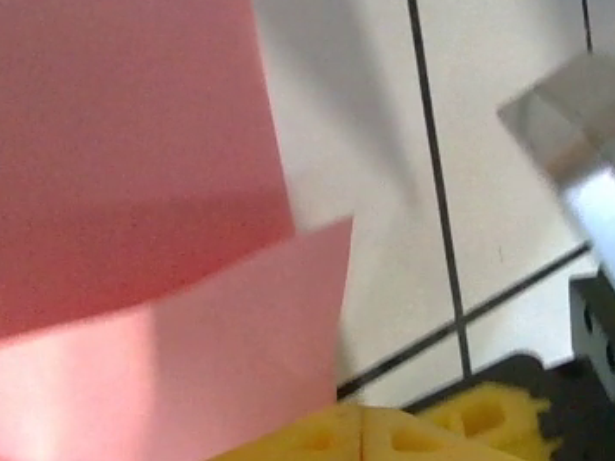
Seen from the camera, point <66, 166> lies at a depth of 0.122 meters.
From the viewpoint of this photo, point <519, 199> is 0.216 meters away.
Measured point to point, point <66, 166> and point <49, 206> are 0.008 meters apart.
